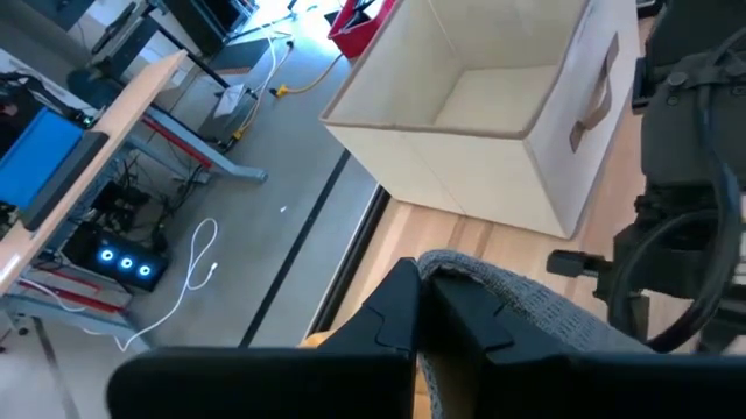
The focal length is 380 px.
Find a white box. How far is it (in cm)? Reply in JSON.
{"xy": [472, 112], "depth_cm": 64.5}
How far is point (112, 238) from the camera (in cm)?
240.0
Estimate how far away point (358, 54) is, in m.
2.803
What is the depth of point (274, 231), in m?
2.219
